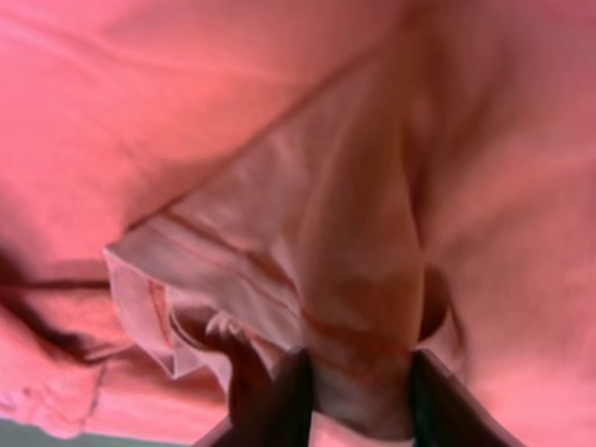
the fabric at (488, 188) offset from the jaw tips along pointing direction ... 3 cm
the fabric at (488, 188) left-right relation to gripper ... Right
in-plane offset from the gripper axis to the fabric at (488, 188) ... Right 3 cm and up 4 cm
